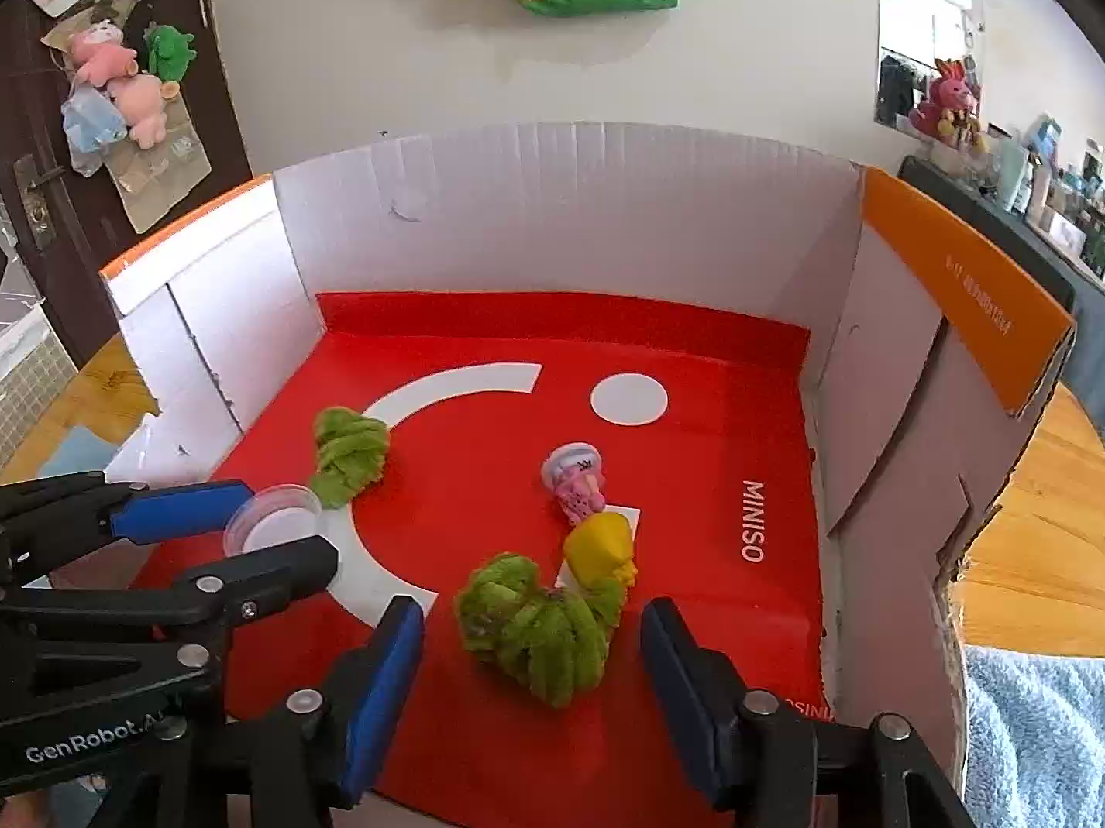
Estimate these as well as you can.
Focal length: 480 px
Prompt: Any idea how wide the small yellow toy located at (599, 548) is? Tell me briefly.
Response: 2.0 cm wide.

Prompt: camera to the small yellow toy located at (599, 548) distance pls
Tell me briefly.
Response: 13.2 cm or so.

